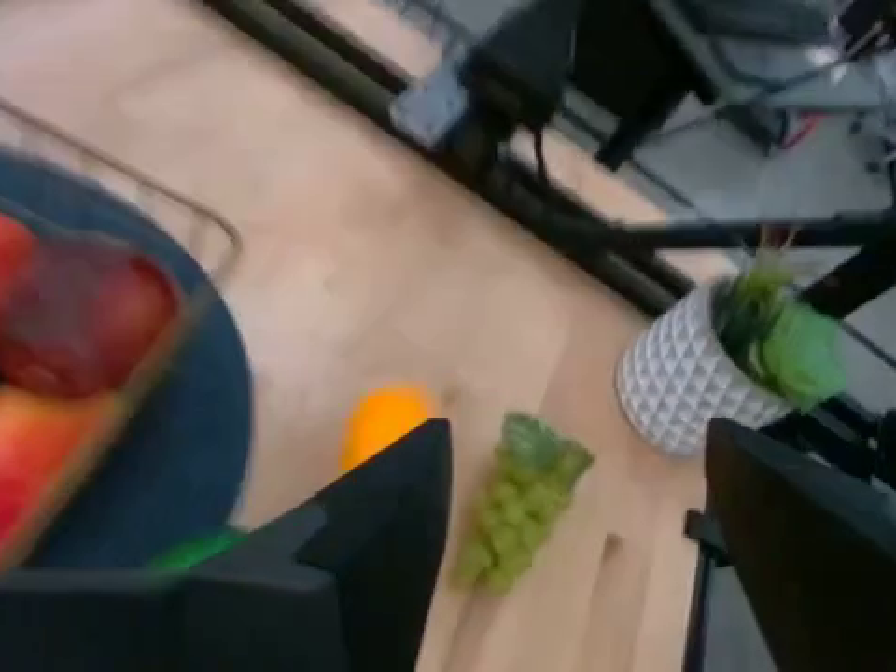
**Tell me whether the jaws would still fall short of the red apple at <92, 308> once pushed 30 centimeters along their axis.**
Nope.

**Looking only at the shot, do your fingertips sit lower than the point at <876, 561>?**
Nope.

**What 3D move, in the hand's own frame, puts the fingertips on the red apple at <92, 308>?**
It's 0.212 meters to the left, 0.026 meters down and 0.172 meters forward in the gripper's frame.

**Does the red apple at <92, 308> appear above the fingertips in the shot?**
Yep.

